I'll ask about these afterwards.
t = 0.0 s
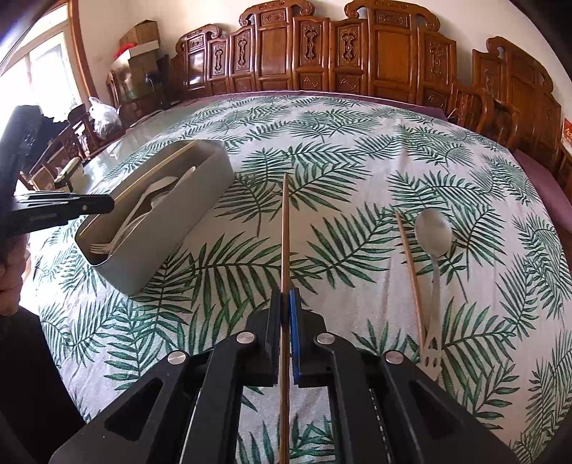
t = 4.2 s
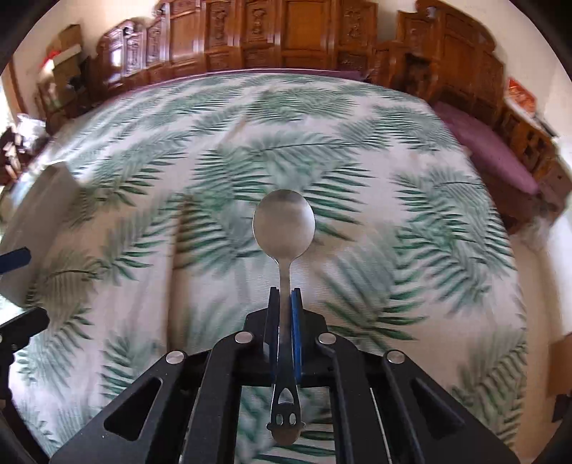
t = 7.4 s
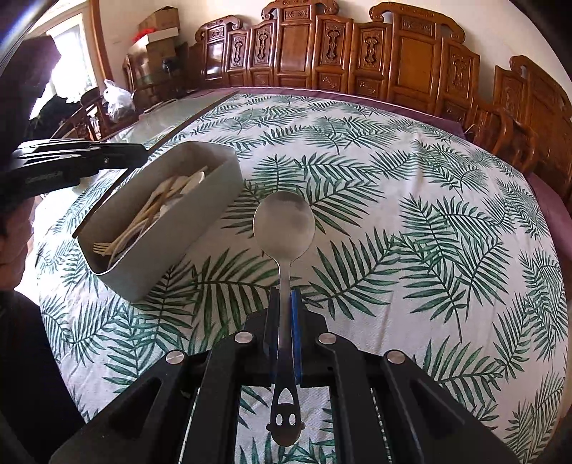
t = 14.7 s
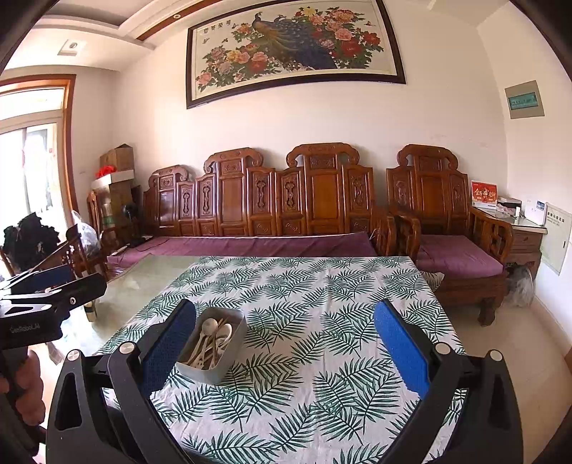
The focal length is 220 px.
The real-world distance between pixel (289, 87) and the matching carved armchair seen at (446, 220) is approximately 150.5 centimeters.
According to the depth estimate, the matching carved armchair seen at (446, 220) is 126.7 centimeters from the camera.
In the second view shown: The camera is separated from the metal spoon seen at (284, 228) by 14.7 centimeters.
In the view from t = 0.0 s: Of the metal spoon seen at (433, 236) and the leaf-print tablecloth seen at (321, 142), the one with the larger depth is the leaf-print tablecloth.
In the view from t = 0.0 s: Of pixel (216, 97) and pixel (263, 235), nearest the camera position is pixel (263, 235).
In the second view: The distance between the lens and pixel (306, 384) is 6.6 centimeters.
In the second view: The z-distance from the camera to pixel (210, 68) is 89.5 centimeters.
